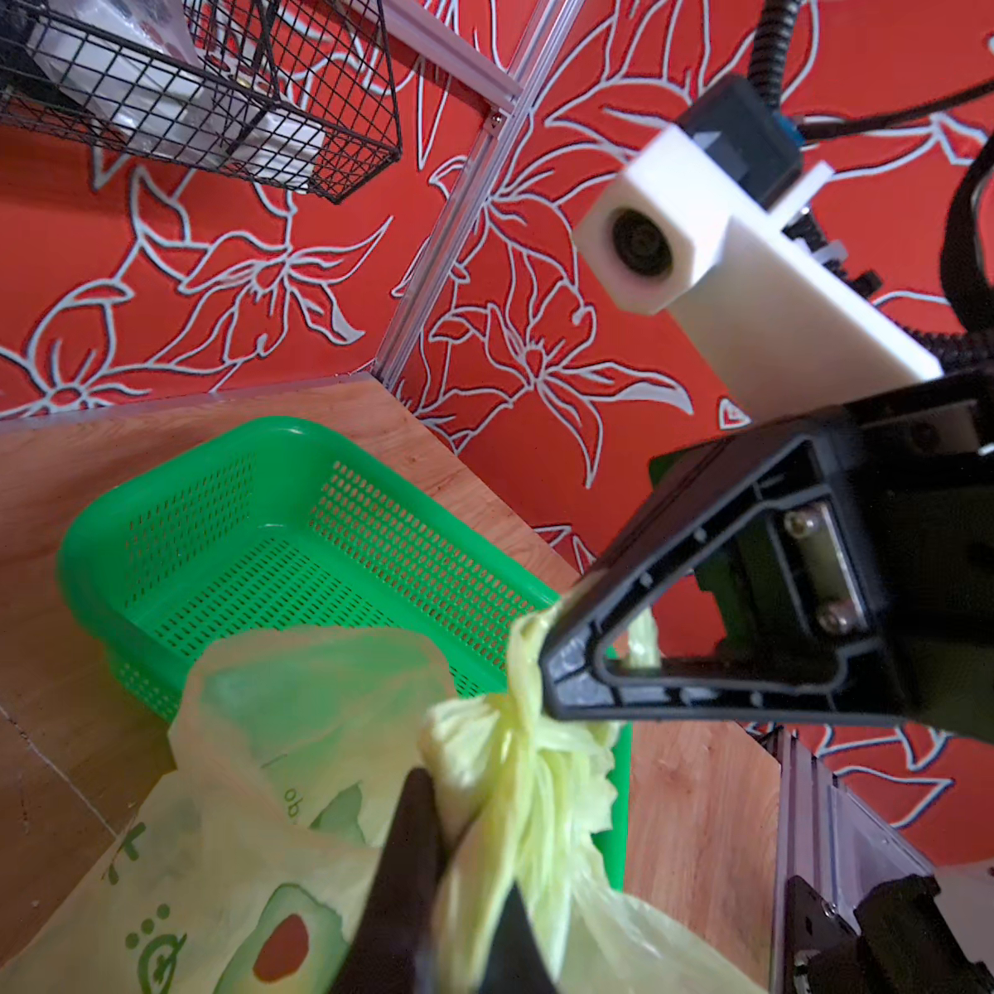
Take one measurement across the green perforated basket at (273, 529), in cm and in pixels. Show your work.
Real span ~ 31.3 cm
Edges: (60, 582), (494, 547)
Span in the image = sqrt((494 - 60)**2 + (582 - 547)**2) = 435 px
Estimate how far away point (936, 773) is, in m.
0.623
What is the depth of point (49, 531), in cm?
40.9
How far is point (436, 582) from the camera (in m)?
0.507
